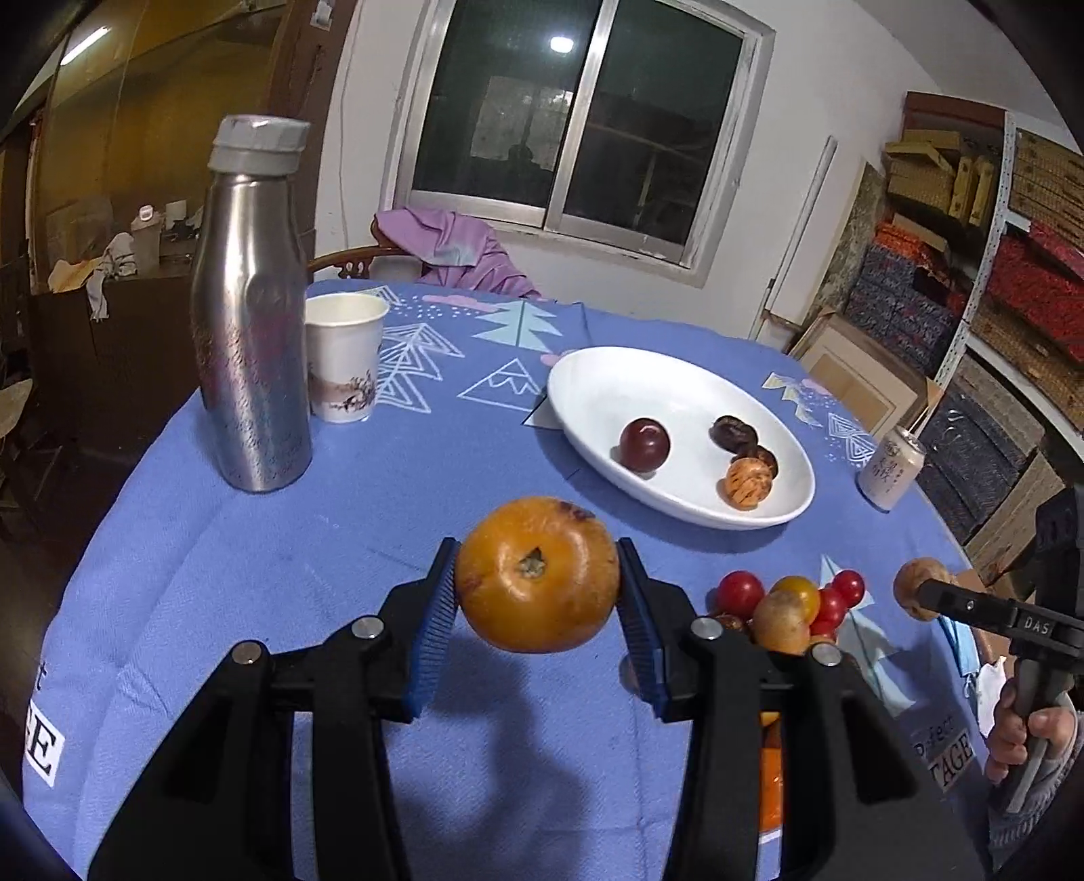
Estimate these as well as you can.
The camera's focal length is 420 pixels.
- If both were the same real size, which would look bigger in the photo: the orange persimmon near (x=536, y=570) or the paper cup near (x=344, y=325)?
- The orange persimmon
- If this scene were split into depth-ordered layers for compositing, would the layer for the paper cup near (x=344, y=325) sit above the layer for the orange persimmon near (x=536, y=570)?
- No
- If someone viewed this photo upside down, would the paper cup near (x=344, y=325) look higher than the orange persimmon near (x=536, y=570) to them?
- No
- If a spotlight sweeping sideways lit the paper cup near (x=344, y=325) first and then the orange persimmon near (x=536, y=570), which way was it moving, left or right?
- Right
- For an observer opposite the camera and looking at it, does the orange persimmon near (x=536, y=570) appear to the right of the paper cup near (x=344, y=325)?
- No
